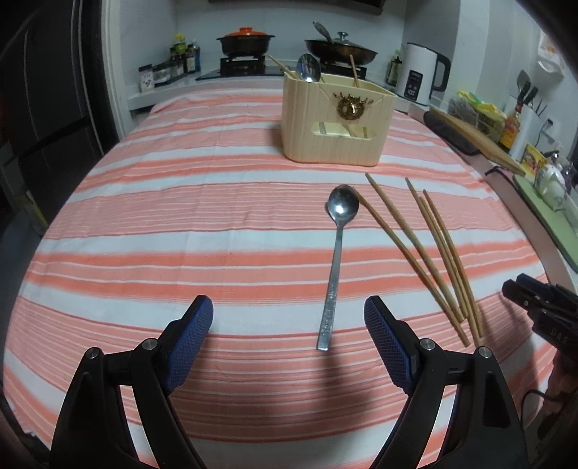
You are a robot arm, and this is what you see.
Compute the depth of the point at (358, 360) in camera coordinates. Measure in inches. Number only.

5.5

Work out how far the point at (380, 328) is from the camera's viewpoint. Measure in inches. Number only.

3.5

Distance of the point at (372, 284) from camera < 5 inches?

No

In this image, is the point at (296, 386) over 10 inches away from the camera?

No

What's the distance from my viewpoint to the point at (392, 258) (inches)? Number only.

8.1

